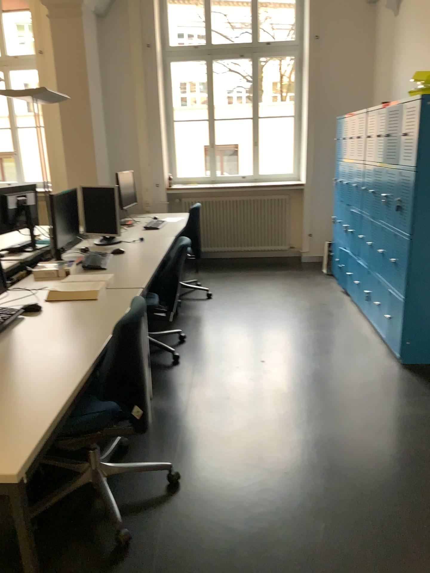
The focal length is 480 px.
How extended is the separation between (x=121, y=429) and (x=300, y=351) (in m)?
1.82

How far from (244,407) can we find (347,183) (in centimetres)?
237

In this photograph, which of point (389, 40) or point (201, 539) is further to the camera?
point (389, 40)

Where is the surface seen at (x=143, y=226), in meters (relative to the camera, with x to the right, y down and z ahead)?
(-0.72, -0.55, 4.84)

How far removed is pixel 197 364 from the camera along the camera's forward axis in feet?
11.0

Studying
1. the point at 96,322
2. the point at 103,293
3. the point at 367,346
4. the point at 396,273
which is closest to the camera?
the point at 96,322

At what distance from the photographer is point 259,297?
4820 mm

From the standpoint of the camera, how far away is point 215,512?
79.0 inches

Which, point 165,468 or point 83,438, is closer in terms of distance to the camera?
point 83,438

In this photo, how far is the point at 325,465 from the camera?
89.6 inches

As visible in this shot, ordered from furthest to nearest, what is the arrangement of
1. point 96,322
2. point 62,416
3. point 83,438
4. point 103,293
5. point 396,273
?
1. point 396,273
2. point 103,293
3. point 96,322
4. point 83,438
5. point 62,416

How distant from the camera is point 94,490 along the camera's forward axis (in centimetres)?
210

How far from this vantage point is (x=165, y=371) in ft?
10.7

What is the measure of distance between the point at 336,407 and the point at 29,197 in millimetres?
2934

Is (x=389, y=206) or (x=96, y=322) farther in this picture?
(x=389, y=206)

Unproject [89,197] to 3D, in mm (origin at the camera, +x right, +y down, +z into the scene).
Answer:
(-1024, -685, 3926)

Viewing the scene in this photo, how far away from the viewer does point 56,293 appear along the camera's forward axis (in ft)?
8.43

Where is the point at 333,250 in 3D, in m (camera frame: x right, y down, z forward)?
(1.20, -0.30, 4.80)

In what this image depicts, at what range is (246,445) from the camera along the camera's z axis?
2445 mm

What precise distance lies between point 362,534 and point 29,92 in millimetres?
3636

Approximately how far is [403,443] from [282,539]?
0.91 meters

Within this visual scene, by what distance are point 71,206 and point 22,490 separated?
9.74 feet

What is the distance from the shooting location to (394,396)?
2873 millimetres
